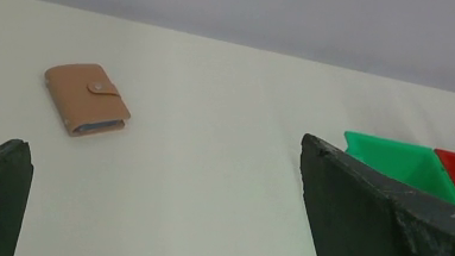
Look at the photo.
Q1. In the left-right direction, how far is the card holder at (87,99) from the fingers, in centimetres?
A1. 9.2 centimetres to the left

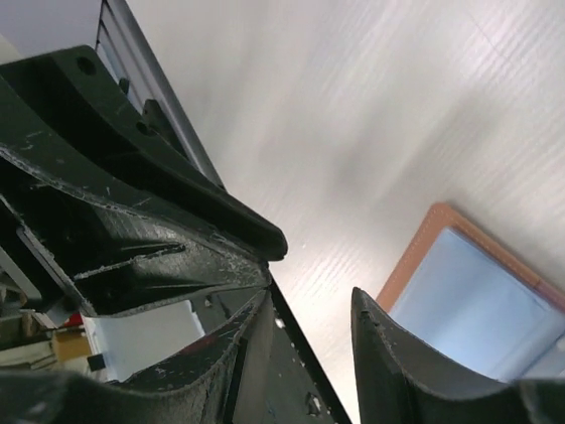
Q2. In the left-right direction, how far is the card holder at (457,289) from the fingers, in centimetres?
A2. 6.7 centimetres to the right

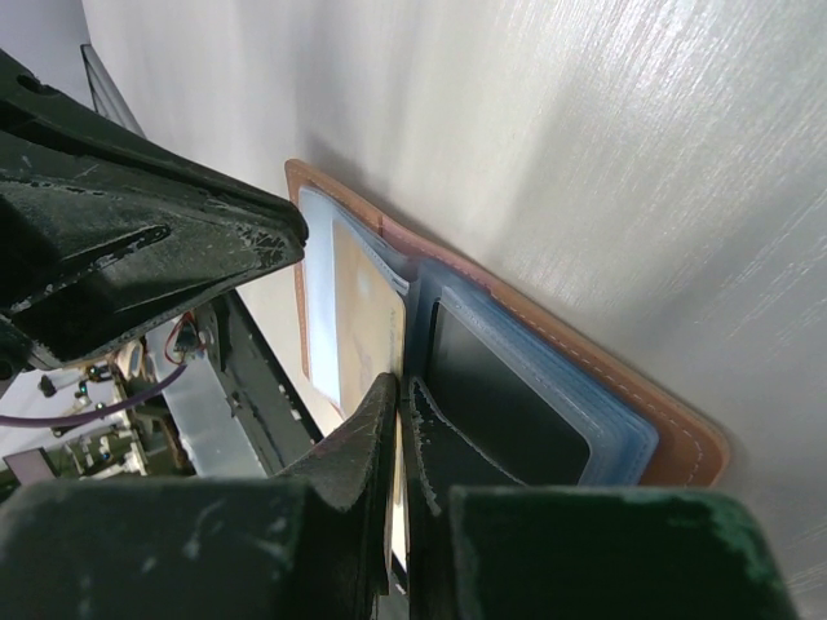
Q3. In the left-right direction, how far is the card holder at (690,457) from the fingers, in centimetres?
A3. 5.3 centimetres to the right

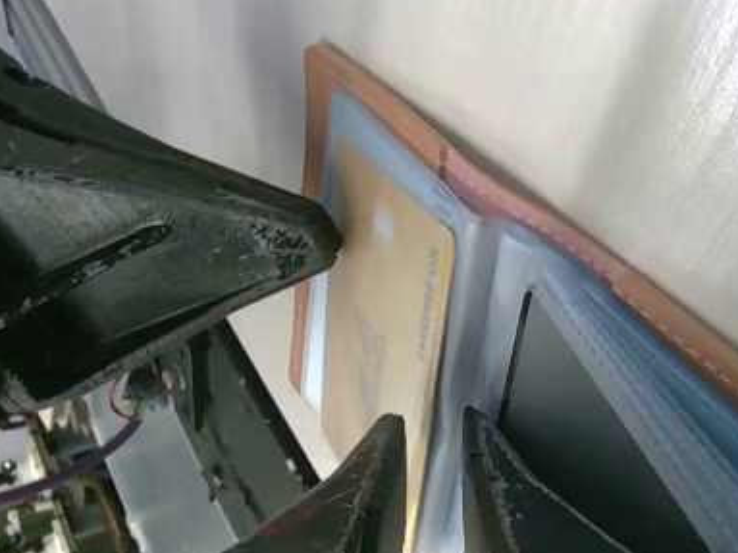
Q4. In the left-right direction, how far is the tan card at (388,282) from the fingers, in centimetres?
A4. 1.0 centimetres to the left

